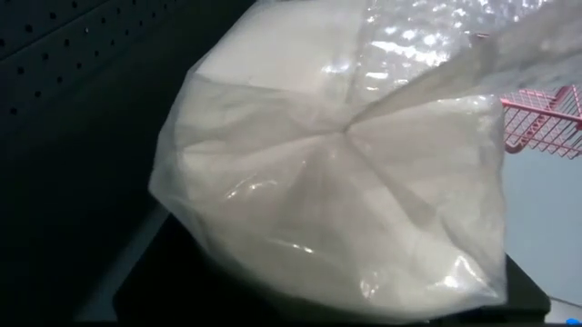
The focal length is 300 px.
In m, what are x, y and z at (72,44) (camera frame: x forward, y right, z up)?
(0.291, -0.213, 0.125)

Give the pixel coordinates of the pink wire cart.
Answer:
[546,123]

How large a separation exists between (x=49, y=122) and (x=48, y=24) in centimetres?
8.9

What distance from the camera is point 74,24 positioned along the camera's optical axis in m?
0.29

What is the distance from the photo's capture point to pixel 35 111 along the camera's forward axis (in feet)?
0.90

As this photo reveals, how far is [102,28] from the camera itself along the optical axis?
31.6 centimetres

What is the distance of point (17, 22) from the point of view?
248mm

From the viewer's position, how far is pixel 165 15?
1.244ft

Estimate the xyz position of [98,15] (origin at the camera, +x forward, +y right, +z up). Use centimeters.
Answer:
(30.9, -19.8, 16.2)

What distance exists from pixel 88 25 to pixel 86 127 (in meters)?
0.11

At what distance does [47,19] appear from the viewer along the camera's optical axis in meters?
0.27

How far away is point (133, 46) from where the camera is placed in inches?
13.51

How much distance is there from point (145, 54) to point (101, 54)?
45 mm

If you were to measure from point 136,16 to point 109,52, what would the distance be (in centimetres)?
5.9

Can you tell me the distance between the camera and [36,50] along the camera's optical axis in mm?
264
